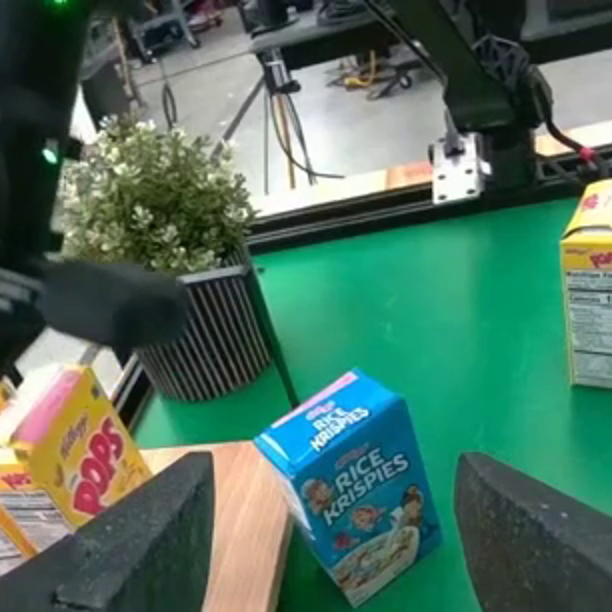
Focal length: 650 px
> In a left-to-right scan of the image, is the potted plant at (155, 197) met after or before the midpoint? Answer in JSON.
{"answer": "before"}
> Which side of the potted plant at (155, 197) do I nudge, left or right, so it ends up farther from the middle of the image? Answer in JSON.
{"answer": "right"}
